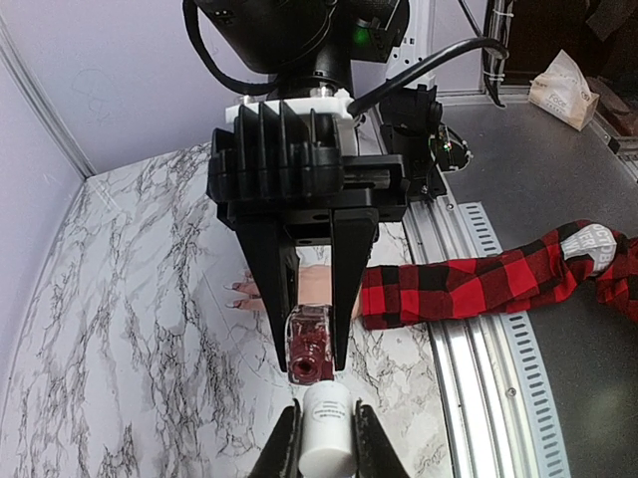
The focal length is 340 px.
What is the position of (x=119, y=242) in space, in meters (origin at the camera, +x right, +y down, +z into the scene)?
(-0.375, -0.006, 0.535)

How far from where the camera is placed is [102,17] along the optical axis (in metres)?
0.447

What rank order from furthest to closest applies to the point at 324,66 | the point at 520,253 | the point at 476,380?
the point at 520,253
the point at 476,380
the point at 324,66

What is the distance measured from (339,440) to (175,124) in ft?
2.528

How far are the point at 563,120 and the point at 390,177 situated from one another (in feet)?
2.225

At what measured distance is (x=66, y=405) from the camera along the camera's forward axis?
14.25 inches

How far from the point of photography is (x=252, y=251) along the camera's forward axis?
153 millimetres

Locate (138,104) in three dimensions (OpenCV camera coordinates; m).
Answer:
(-0.415, -0.315, 0.622)

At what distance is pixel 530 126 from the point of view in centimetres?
57.1

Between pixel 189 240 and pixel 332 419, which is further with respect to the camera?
pixel 189 240

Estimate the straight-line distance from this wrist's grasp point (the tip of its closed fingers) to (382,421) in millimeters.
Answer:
269

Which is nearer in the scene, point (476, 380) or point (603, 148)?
point (476, 380)

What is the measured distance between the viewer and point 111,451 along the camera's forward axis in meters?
0.321

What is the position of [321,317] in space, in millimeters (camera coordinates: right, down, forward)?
(-2, 32, 151)

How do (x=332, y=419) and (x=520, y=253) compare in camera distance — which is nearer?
(x=332, y=419)

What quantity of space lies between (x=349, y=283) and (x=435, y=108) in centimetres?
37.0

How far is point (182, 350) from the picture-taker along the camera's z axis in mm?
400

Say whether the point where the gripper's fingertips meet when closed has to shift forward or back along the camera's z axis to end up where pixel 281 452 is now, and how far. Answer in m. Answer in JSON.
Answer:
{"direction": "back", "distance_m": 0.027}

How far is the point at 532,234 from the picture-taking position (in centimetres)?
42.8

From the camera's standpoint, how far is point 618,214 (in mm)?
419

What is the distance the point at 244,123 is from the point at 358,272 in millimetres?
89

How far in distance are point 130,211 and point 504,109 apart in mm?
799

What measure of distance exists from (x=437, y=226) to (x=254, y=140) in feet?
1.372

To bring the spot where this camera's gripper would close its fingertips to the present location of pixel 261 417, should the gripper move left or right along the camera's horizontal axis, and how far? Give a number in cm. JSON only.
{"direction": "left", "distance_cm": 7.2}

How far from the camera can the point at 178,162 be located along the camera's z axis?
64.3 cm

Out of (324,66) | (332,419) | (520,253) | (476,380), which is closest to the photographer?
(332,419)

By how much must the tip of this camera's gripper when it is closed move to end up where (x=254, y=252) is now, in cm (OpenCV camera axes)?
(-3.4, -5.0, 6.0)
